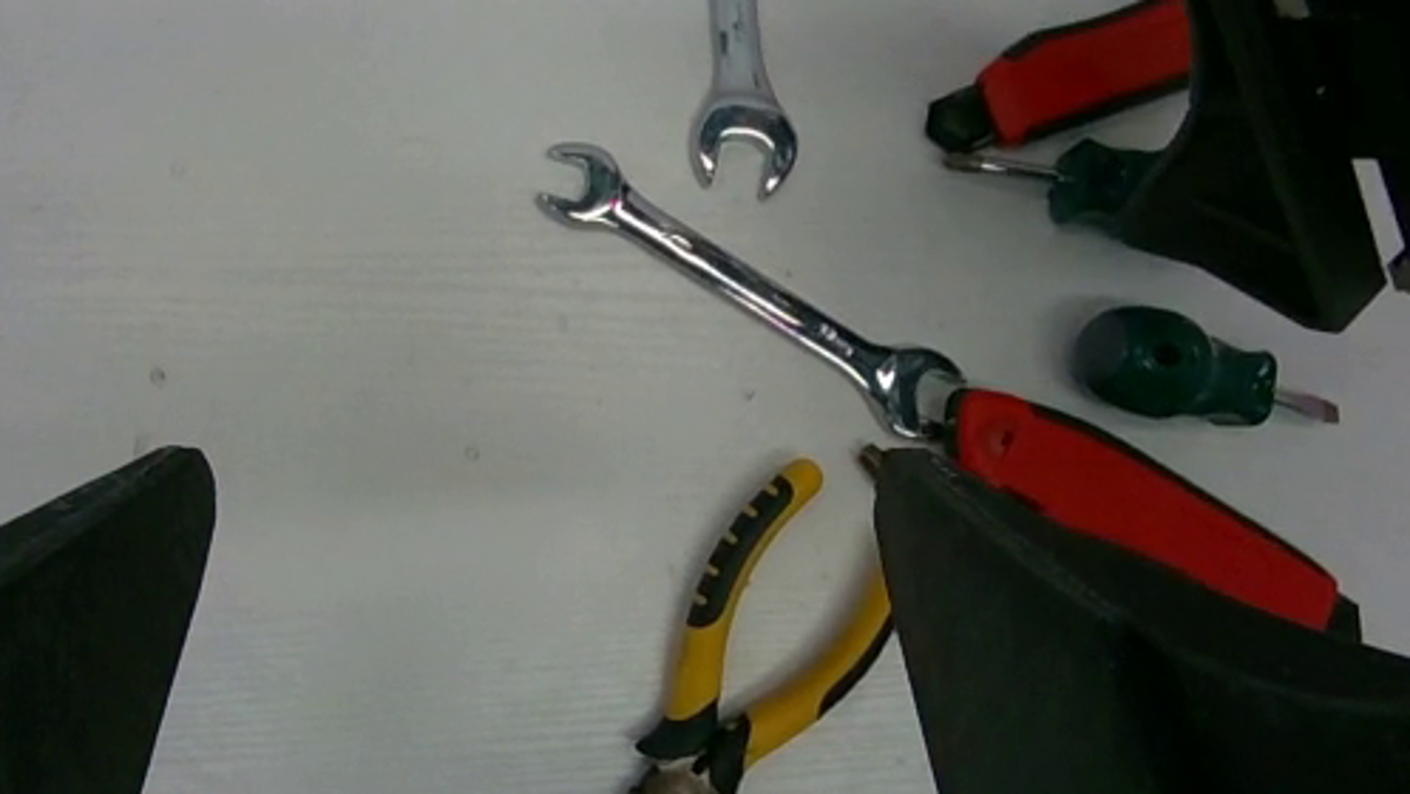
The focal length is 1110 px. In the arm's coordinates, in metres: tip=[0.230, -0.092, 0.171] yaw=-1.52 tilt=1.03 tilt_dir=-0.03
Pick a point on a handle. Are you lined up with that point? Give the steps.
Handle: pixel (1025, 449)
Where the gripper would land if it went straight down: (482, 487)
Gap right in the picture ≈ 0.158 m
Gap up in the picture ≈ 0.010 m
Picture right, in the arm's axes = (cos(yaw), sin(yaw)) = (cos(-1.52), sin(-1.52)) = (0.051, -0.999)
Picture up, in the arm's axes = (-sin(yaw), cos(yaw)) = (0.999, 0.051)
Move = gap right × picture right + gap up × picture up = 0.158 × (0.051, -0.999) + 0.010 × (0.999, 0.051) = (0.018, -0.157) m
Goal = tip + move = (0.230, -0.092) + (0.018, -0.157) = (0.248, -0.249) m
Length of the move = √(0.018² + (-0.157)²) = 0.158 m
Lined up (within 0.02 m)? 0.158 ≥ 0.02, so no
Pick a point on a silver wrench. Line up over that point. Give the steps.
Silver wrench: pixel (906, 384)
Where the gripper would land if it went straight down: (482, 487)
Gap right in the picture ≈ 0.129 m
Gap up in the picture ≈ 0.031 m
Picture right, in the arm's axes = (cos(yaw), sin(yaw)) = (cos(-1.52), sin(-1.52)) = (0.051, -0.999)
Picture up, in the arm's axes = (-sin(yaw), cos(yaw)) = (0.999, 0.051)
Move = gap right × picture right + gap up × picture up = 0.129 × (0.051, -0.999) + 0.031 × (0.999, 0.051) = (0.038, -0.127) m
Goal = tip + move = (0.230, -0.092) + (0.038, -0.127) = (0.268, -0.219) m
Length of the move = √(0.038² + (-0.127)²) = 0.133 m
Lined up before moving (within 0.02 m)? 0.133 ≥ 0.02, so no
